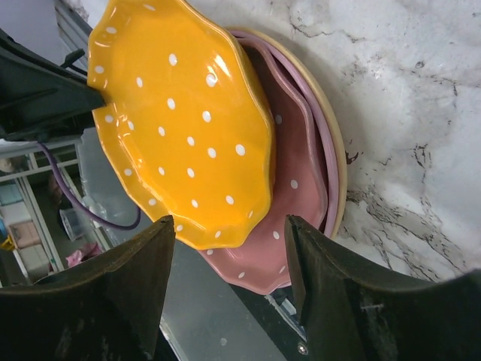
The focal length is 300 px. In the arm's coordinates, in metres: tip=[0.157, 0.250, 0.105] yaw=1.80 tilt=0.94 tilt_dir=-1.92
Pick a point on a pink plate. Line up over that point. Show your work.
Pink plate: pixel (293, 188)
Going straight down, the gripper lands at: (302, 188)
Gap right in the image ≈ -0.008 m
Gap up in the image ≈ -0.002 m
Image right, in the arm's axes = (cos(yaw), sin(yaw)) = (cos(1.80), sin(1.80)) = (-0.227, 0.974)
Image up, in the arm's axes = (-sin(yaw), cos(yaw)) = (-0.974, -0.227)
Move = gap right * image right + gap up * image up = -0.008 * (-0.227, 0.974) + (-0.002) * (-0.974, -0.227) = (0.004, -0.007) m
Goal = tip + move = (0.157, 0.250) + (0.004, -0.007) = (0.161, 0.243) m
Distance to move = sqrt(0.004^2 + (-0.007)^2) = 0.008 m
Lined up already (within 0.02 m)? 0.008 < 0.02, so yes
